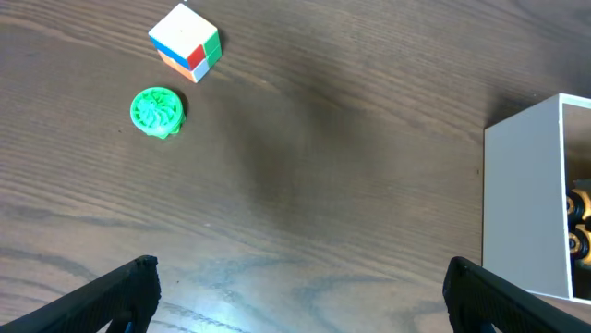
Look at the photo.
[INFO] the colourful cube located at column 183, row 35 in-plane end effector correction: Left: 11.7 centimeters and up: 5.8 centimeters
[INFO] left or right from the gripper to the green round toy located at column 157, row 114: Left
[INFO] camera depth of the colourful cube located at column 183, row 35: 30.6 centimeters
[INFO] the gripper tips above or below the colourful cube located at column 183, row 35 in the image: Below
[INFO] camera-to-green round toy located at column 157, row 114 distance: 31.1 centimeters
